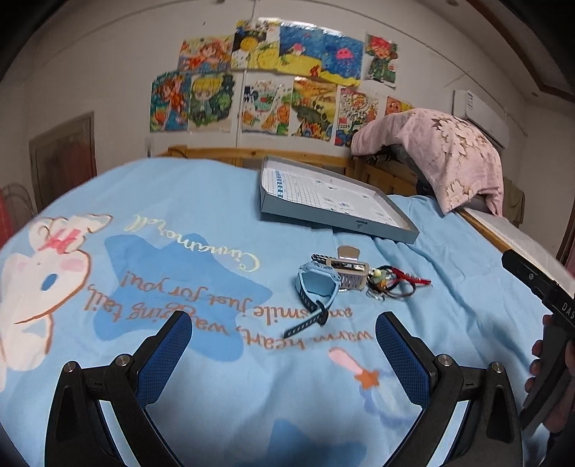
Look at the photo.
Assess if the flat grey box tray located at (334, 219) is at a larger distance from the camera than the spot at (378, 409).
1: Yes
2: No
1
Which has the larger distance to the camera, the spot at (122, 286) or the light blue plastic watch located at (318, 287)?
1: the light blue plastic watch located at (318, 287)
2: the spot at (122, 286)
1
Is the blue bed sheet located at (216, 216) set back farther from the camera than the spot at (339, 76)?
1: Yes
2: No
2
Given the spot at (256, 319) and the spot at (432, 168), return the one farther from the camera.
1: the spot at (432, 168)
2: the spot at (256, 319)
1
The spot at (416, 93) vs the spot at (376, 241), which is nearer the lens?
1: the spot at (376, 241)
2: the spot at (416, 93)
1
